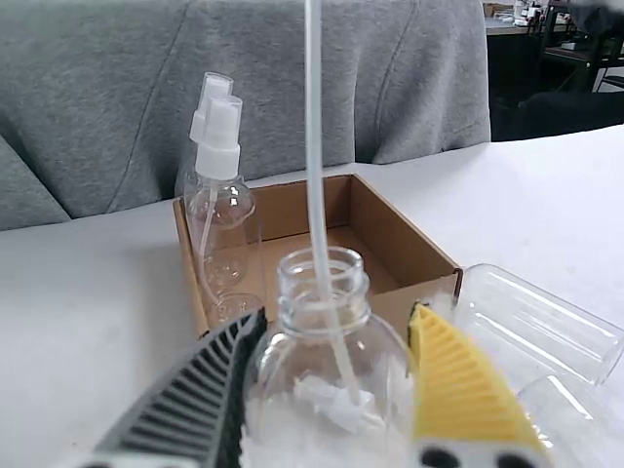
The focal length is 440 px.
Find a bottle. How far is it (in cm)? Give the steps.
Pixel: (304, 421)
Endpoints: (252, 357), (411, 357)
Apparent size = 411 − 252 = 159 px
True size ≈ 3.6 cm
Depth = focal length × true size ÷ apparent size = 440 × 3.6 ÷ 159 = 10.0 cm
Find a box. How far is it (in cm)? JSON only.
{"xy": [406, 265], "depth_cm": 31.9}
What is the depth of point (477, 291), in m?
0.314
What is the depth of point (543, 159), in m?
0.515
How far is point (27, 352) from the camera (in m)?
0.273
